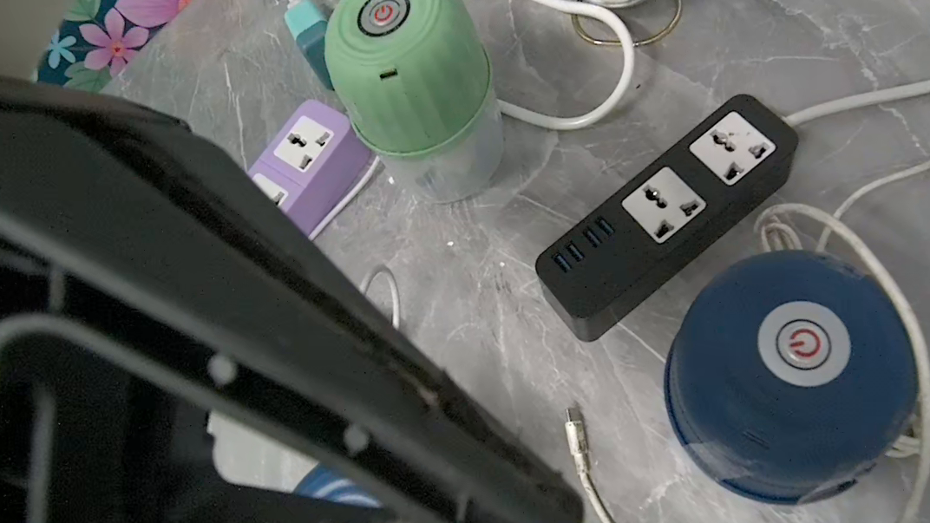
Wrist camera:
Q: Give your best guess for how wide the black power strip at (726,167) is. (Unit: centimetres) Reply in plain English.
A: In reality, the black power strip at (726,167) is 5.5 cm wide.
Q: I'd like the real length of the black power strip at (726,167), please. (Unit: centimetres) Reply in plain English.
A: The actual length of the black power strip at (726,167) is close to 16.1 cm.
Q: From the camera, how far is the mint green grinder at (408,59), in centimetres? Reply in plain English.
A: The camera is separated from the mint green grinder at (408,59) by 29.6 cm.
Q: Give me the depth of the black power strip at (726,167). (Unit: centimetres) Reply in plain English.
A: Looking through the camera, the black power strip at (726,167) is about 32.6 cm away.
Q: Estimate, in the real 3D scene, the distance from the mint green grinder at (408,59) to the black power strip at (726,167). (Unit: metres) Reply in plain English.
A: From the mint green grinder at (408,59) to the black power strip at (726,167) it is 0.181 m.
